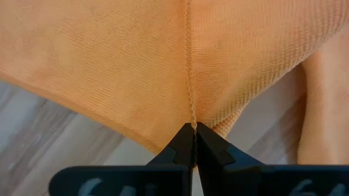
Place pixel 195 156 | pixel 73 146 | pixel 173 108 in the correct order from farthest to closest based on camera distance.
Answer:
1. pixel 73 146
2. pixel 173 108
3. pixel 195 156

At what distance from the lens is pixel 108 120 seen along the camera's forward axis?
0.444ft

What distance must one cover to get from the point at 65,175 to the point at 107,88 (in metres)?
0.108

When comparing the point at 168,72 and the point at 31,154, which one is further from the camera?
the point at 31,154

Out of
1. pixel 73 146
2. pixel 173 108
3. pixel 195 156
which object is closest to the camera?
pixel 195 156

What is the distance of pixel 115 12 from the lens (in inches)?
5.19

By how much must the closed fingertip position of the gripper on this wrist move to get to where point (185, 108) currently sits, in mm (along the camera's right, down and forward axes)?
(-3, -13, 17)

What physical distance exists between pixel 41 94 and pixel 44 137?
0.134 feet

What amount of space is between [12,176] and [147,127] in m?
0.136

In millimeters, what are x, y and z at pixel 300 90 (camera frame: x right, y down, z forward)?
(103, -8, 145)

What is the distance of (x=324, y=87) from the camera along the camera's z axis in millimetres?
133

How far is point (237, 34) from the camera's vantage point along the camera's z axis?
0.402 ft

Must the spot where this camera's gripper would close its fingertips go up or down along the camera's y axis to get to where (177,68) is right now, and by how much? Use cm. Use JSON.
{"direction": "up", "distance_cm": 4.3}

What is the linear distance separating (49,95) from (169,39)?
103 mm

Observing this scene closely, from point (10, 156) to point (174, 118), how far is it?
15.2 centimetres

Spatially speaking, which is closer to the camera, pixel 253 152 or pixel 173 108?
pixel 173 108

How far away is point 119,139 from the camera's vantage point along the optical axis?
0.152 m

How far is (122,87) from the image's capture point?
0.136m

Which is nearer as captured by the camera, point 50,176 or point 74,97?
point 74,97

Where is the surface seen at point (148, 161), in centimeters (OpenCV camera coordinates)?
(-2.4, 5.4, 15.5)

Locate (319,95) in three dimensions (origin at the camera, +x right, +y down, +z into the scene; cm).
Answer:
(11.0, -0.3, 13.3)

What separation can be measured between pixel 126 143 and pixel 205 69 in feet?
0.300

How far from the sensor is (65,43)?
134 millimetres

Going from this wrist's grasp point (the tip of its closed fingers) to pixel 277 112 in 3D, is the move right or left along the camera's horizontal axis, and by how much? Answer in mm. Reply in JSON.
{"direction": "right", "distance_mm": 76}

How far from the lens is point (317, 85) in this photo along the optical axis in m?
0.133

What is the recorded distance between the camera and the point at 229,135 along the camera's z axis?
15.2cm

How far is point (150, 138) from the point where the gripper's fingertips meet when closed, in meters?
0.039
